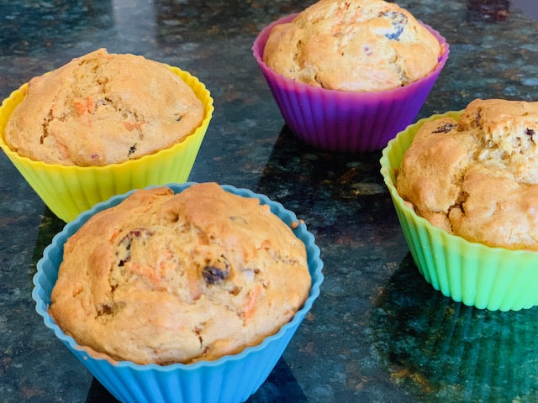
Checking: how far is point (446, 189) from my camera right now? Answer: 27.5 centimetres or so.
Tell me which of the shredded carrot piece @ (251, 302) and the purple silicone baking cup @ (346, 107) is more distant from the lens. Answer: The more distant is the purple silicone baking cup.
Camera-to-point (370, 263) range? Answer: I'd say 30.3 centimetres.
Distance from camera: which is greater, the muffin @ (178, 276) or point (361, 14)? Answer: point (361, 14)
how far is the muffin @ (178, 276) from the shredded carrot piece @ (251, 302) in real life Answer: My estimate is 1.9 centimetres.
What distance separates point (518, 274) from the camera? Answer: It's about 26.3 centimetres away.
